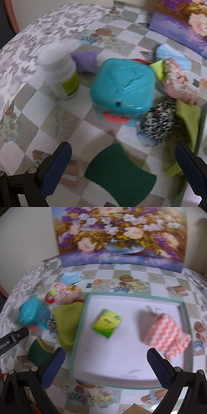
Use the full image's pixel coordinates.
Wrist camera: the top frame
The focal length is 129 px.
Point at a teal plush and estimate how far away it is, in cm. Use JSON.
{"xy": [122, 86], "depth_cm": 16.2}
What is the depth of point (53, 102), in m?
0.236
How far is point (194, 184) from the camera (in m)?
0.068
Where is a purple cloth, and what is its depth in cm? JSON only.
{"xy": [86, 60], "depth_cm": 25.7}
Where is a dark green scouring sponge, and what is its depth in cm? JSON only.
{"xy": [120, 175], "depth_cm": 16.5}
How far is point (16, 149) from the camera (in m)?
0.184
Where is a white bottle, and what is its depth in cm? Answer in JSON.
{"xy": [60, 72], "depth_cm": 17.6}
